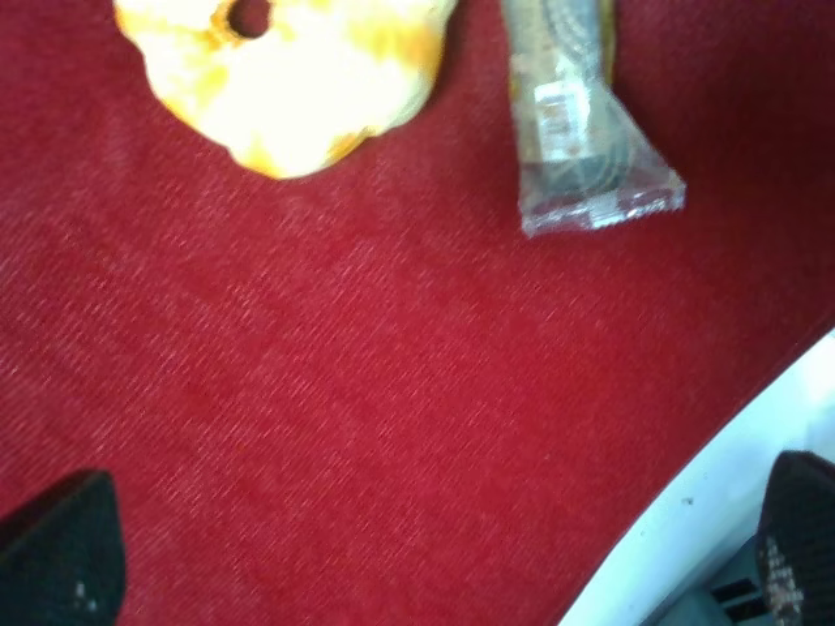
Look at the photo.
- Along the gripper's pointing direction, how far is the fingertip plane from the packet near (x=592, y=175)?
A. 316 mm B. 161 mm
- B. 161 mm
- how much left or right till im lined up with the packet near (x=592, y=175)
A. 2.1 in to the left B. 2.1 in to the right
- B. 2.1 in to the right
